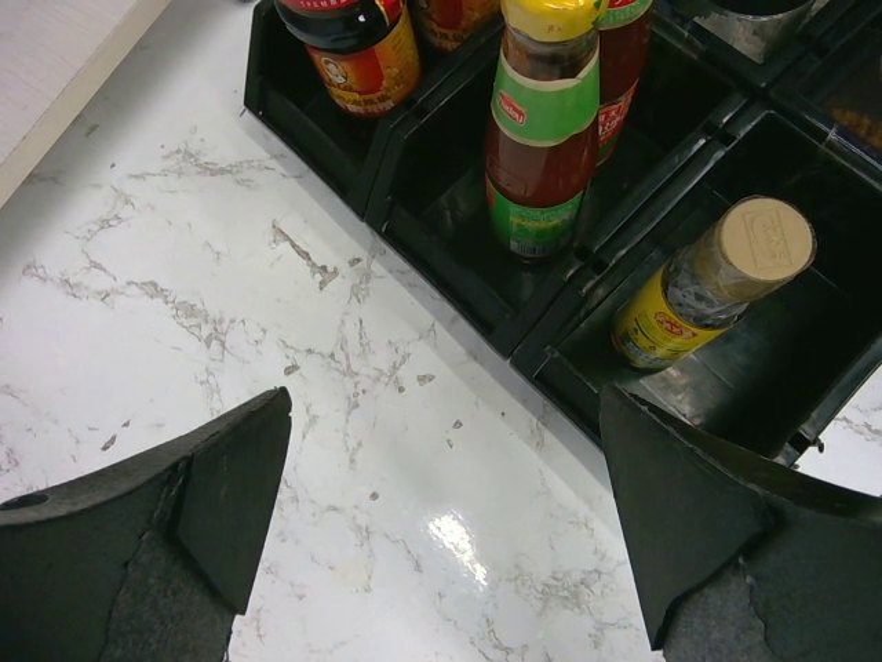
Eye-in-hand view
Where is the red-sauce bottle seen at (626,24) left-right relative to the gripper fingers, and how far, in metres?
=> From here, 0.076m right.
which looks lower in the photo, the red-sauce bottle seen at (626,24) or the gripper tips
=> The gripper tips are lower in the photo.
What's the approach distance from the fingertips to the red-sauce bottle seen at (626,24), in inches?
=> Around 6.3in to go.
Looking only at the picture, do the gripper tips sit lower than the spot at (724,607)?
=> No.
